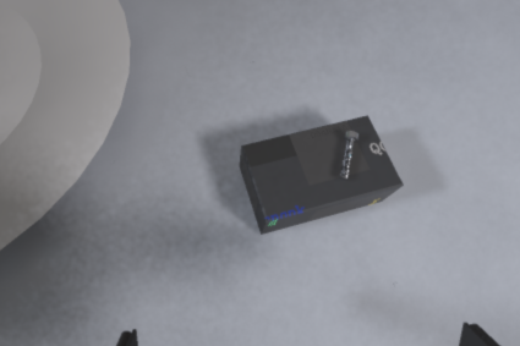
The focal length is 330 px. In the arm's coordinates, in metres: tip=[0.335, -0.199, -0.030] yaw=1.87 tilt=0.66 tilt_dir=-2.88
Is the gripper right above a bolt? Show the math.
Bolt: pixel (350, 142)
Going straight down, the gripper lands at: (272, 333)
Error right in the picture ≈ 0.036 m
Error up in the picture ≈ 0.075 m
Picture right, in the arm's axes = (cos(yaw), sin(yaw)) = (cos(1.87), sin(1.87)) = (-0.295, 0.956)
Picture up, in the arm's axes = (-sin(yaw), cos(yaw)) = (-0.956, -0.295)
Move = error right * picture right + error up * picture up = 0.036 * (-0.295, 0.956) + 0.075 * (-0.956, -0.295) = (-0.082, 0.012) m
Goal = tip + move = (0.335, -0.199) + (-0.082, 0.012) = (0.253, -0.187) m
Length of the move = sqrt((-0.082)^2 + 0.012^2) = 0.083 m
Lined up (within 0.02 m)? 0.083 >= 0.02, so no
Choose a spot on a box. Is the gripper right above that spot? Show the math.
Box: pixel (313, 173)
Going straight down, the gripper lands at: (272, 333)
Error right in the picture ≈ 0.019 m
Error up in the picture ≈ 0.063 m
Picture right, in the arm's axes = (cos(yaw), sin(yaw)) = (cos(1.87), sin(1.87)) = (-0.295, 0.956)
Picture up, in the arm's axes = (-sin(yaw), cos(yaw)) = (-0.956, -0.295)
Move = error right * picture right + error up * picture up = 0.019 * (-0.295, 0.956) + 0.063 * (-0.956, -0.295) = (-0.066, 0.000) m
Goal = tip + move = (0.335, -0.199) + (-0.066, 0.000) = (0.269, -0.199) m
Length of the move = sqrt((-0.066)^2 + 0.000^2) = 0.066 m
Lined up (within 0.02 m)? 0.066 >= 0.02, so no
